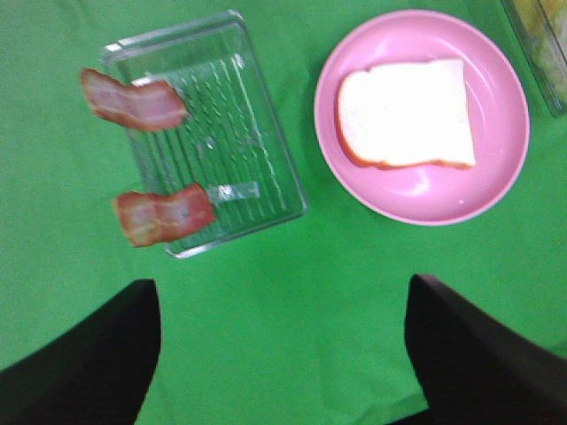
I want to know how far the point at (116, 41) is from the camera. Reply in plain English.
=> It's 453 millimeters away.
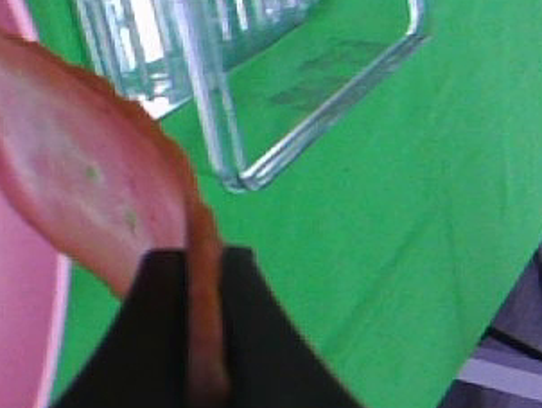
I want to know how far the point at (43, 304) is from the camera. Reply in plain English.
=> It's 207 millimeters away.
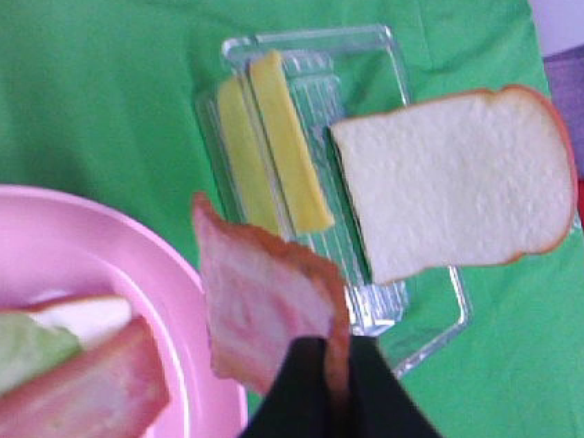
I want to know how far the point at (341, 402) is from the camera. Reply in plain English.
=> It's 98 millimeters away.
